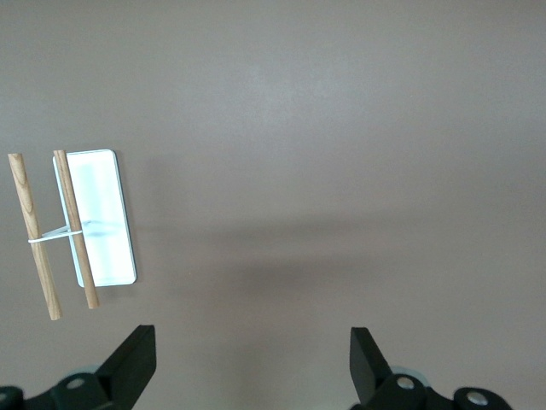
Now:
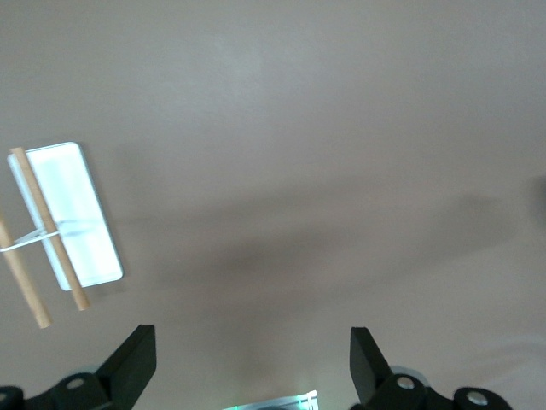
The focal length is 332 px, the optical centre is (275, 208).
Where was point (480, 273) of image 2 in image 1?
[500, 331]
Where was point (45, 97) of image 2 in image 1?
[92, 107]
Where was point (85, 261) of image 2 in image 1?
[103, 262]
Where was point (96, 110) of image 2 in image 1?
[135, 123]
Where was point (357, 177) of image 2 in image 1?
[375, 214]
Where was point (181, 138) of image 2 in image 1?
[208, 157]
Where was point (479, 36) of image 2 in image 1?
[515, 87]
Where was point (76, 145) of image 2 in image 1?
[112, 153]
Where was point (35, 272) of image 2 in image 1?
[57, 265]
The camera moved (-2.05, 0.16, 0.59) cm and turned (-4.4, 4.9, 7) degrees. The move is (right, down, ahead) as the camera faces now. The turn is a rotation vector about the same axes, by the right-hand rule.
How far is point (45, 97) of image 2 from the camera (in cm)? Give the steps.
In image 1: (92, 107)
Lens distortion: small
Corrected for the turn = (92, 107) rotated by (4.4, -4.9, -7) degrees = (34, 99)
Shift in x = 34 − 45 = -11 px
Pixels from centre = 34 − 275 = -241 px
Depth = (focal length × move right − pixels from centre × move ahead) ÷ shift = (332 × (-2.05) − (-241) × 0.59) ÷ (-11) = (-680.6 − (-142.19)) ÷ (-11) = -538.41 ÷ (-11) = 48.9 cm
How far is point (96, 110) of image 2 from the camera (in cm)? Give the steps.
In image 1: (135, 123)
Lens distortion: small
Corrected for the turn = (135, 123) rotated by (4.4, -4.9, -7) degrees = (85, 112)
Shift in x = 85 − 96 = -11 px
Pixels from centre = 85 − 275 = -190 px
Depth = (focal length × move right − pixels from centre × move ahead) ÷ shift = (332 × (-2.05) − (-190) × 0.59) ÷ (-11) = (-680.6 − (-112.1)) ÷ (-11) = -568.5 ÷ (-11) = 51.7 cm
